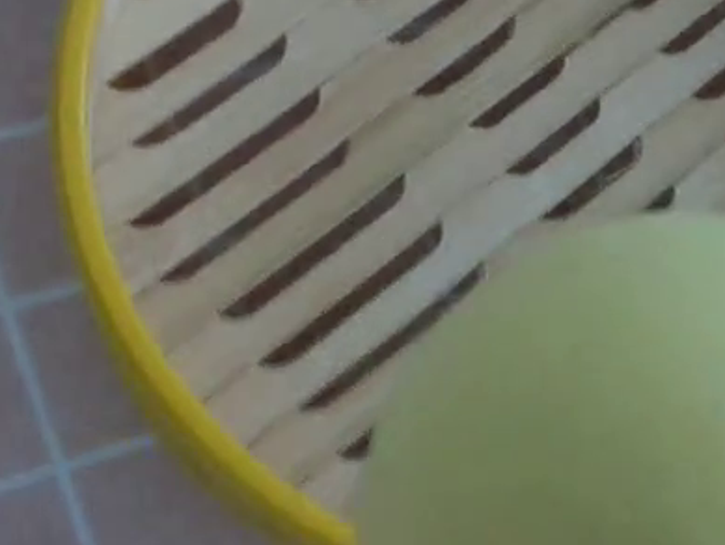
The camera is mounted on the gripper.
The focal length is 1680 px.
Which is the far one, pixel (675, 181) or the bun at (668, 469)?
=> pixel (675, 181)
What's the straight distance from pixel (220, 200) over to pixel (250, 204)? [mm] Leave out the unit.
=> 6
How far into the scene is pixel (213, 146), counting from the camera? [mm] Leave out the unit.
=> 388
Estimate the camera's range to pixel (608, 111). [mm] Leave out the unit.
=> 400
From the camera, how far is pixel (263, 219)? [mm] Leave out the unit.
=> 394
